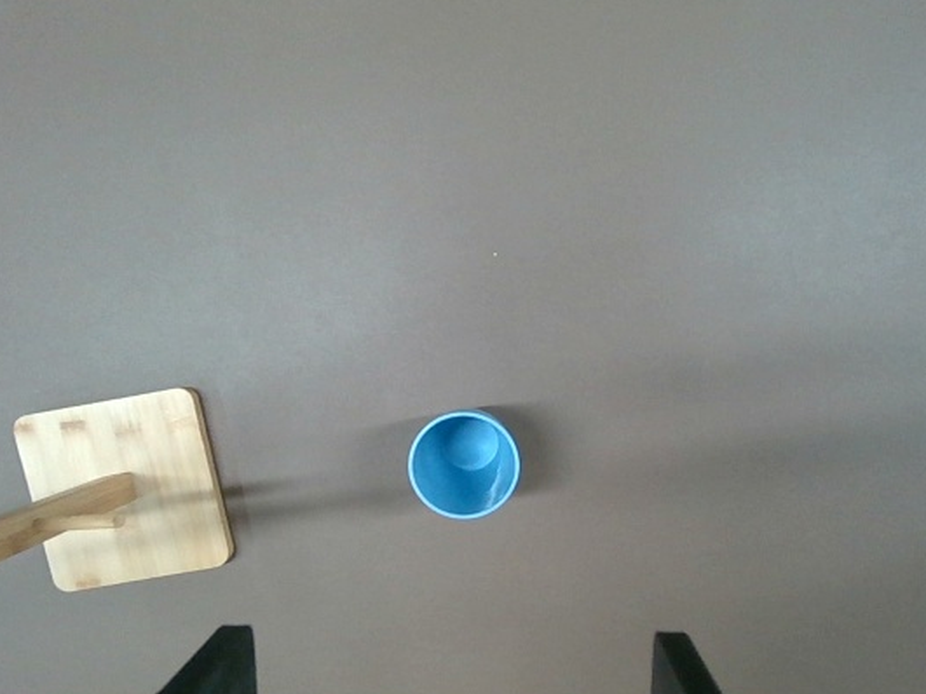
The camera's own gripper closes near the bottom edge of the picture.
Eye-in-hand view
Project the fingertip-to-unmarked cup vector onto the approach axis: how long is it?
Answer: around 42.1 cm
